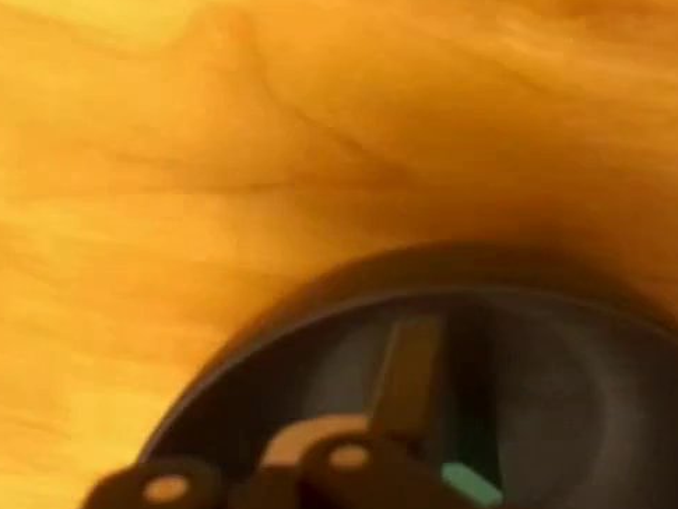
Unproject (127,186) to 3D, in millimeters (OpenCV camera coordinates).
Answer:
(-54, -18, 283)

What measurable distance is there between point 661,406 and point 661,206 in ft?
0.19

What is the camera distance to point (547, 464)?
314 millimetres

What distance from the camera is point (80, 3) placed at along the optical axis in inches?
10.29

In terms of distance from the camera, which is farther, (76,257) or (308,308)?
(76,257)

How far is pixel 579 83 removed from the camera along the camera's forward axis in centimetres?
26.1

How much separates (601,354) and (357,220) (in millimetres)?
80

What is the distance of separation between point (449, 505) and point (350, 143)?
0.18 meters

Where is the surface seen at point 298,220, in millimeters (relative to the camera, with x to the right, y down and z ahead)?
(-10, -9, 285)

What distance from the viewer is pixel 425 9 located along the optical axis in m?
0.26

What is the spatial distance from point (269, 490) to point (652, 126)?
0.599 ft

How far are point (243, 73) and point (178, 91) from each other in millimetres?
17

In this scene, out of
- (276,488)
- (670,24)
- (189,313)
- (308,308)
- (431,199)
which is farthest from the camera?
(189,313)

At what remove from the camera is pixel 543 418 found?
30.6 centimetres

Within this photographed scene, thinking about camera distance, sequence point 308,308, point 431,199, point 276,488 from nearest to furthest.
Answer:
point 276,488 → point 308,308 → point 431,199

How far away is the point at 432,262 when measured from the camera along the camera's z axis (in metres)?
0.24

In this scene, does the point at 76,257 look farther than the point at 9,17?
Yes

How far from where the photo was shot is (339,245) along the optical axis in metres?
0.29

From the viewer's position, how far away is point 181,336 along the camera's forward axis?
0.30m

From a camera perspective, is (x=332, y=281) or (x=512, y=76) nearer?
(x=332, y=281)

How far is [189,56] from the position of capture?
265 mm

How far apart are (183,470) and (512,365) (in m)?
0.20

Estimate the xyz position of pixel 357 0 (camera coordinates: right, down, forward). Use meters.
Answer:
(0.005, -0.063, 0.256)
